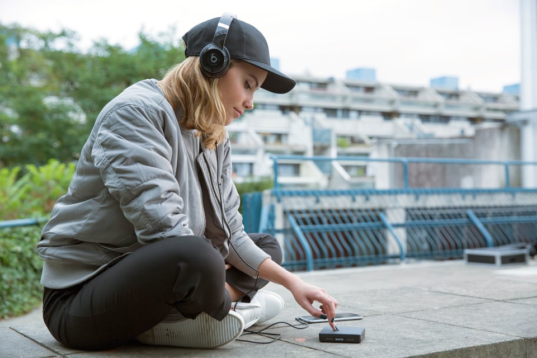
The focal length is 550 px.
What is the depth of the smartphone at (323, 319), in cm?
261.3
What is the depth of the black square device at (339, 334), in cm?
215.8
